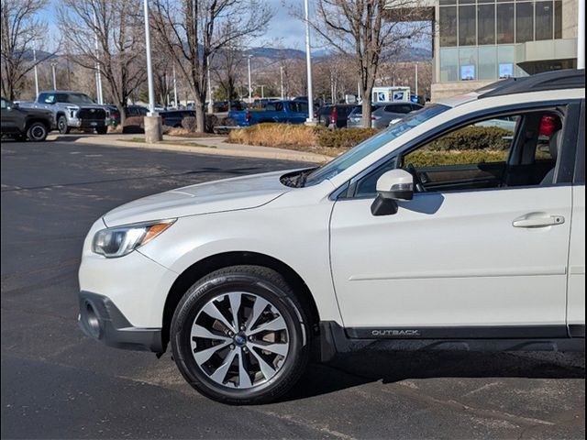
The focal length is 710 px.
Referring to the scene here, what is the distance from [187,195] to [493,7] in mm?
45245

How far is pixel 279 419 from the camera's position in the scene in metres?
4.02

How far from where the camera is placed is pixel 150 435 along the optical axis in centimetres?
381

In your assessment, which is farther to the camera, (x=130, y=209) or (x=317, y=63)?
(x=317, y=63)

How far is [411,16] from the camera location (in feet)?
72.0

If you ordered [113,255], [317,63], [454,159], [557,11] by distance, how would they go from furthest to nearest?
[317,63] → [557,11] → [454,159] → [113,255]

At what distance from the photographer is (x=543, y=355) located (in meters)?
5.06

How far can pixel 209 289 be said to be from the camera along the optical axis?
4074 millimetres

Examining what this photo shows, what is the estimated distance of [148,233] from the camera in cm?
416

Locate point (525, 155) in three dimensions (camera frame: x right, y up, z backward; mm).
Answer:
(1618, 452, -4996)

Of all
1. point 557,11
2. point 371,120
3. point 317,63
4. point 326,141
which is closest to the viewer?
point 326,141

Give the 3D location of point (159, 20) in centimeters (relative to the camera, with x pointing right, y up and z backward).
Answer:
(-509, 756, -2708)

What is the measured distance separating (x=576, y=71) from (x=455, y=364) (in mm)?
2065

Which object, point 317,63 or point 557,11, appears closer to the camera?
point 557,11

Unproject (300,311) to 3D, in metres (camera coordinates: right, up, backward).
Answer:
(0.04, -0.52, -4.09)

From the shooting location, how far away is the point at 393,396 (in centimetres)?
434

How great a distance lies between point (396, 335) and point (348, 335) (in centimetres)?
28

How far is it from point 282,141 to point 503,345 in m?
20.1

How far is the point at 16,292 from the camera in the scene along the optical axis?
3631 mm

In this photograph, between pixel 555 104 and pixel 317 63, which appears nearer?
pixel 555 104

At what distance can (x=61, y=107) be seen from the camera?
30.7m

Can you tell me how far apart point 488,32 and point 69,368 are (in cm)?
4578

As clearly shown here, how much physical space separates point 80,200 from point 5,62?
18.3 m
